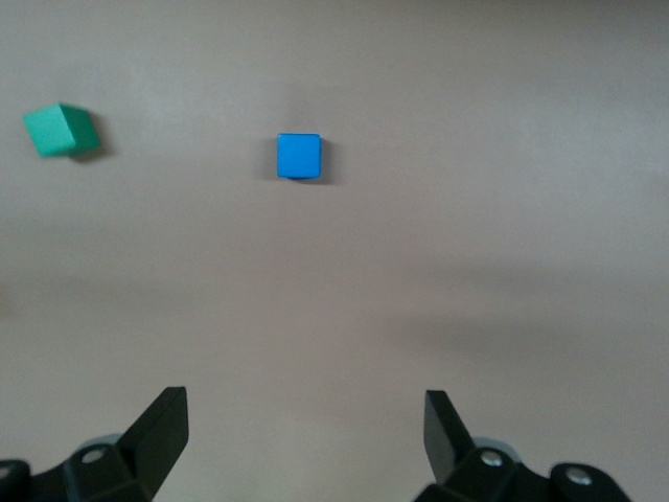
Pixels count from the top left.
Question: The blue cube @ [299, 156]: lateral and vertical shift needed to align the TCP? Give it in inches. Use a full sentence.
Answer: To center the blue cube @ [299, 156] on the tool axis, the gripper moves 1.2 inches left and 5.3 inches up.

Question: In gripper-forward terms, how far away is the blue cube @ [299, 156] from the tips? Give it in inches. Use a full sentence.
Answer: Moving straight along its axis, the tool tip reaches the level of the blue cube @ [299, 156] after 12.6 inches.

